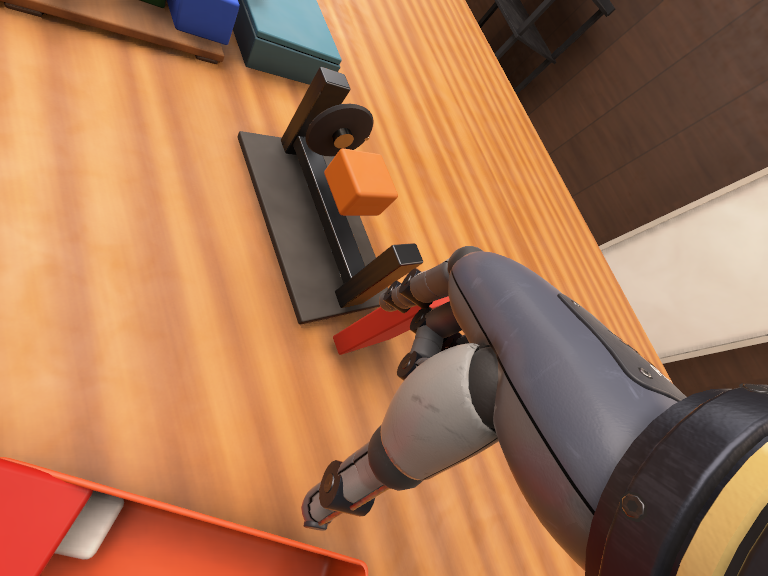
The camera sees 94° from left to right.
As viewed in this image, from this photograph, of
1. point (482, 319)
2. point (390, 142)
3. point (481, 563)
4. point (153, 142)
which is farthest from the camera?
point (390, 142)

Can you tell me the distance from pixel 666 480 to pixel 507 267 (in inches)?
2.93

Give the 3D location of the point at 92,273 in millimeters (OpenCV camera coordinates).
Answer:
(-213, -11, 260)

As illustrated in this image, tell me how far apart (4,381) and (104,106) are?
9.44 inches

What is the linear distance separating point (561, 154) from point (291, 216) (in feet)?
8.71

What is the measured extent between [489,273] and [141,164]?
33.3 cm

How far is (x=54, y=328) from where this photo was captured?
0.774ft

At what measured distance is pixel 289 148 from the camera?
398 millimetres

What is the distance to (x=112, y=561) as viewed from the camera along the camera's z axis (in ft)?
0.68

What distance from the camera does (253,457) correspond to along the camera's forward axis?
27.4 cm

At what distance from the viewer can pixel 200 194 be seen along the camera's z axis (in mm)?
335

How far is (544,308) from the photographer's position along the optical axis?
0.317 ft

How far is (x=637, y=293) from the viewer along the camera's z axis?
2.13m

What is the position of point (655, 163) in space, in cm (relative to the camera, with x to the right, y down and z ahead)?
(161.9, -74.3, 212.4)

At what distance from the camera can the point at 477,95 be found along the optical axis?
860mm

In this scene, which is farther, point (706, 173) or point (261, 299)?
point (706, 173)

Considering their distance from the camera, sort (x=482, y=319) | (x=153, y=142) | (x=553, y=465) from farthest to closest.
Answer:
(x=153, y=142), (x=482, y=319), (x=553, y=465)

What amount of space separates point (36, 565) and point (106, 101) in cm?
34.3

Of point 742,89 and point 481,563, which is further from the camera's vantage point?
point 742,89

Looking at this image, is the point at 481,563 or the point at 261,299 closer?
the point at 261,299

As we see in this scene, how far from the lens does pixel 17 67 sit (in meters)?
0.29

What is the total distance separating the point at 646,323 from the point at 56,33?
262.5cm

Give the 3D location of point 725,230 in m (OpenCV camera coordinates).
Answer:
(1.745, -0.294, 1.819)
